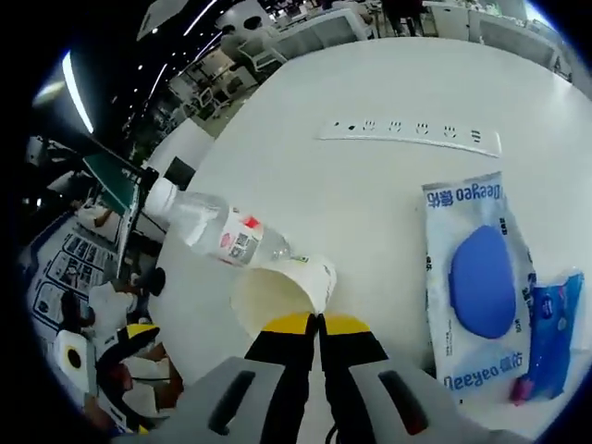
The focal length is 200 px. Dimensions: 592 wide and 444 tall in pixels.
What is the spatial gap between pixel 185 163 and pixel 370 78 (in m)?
1.737

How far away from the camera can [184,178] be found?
57.78 inches

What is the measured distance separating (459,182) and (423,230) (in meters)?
0.070

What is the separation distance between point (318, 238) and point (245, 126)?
0.470m

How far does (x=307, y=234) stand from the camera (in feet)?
0.862

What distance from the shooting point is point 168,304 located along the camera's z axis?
0.375m

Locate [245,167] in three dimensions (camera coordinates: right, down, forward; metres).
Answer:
(-0.150, -0.129, 0.406)

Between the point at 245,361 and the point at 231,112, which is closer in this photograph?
the point at 245,361

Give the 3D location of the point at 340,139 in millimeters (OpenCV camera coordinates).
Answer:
(48, -146, 307)

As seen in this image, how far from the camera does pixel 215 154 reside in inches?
21.18

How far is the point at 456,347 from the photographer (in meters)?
0.117

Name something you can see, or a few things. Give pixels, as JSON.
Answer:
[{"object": "blue-lidded wipes pack", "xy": [476, 287]}]

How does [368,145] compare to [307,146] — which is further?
[307,146]

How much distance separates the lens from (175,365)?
0.961 feet

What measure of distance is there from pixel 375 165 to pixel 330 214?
0.094 m

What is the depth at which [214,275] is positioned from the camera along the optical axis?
323mm

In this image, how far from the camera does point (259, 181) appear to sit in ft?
1.179
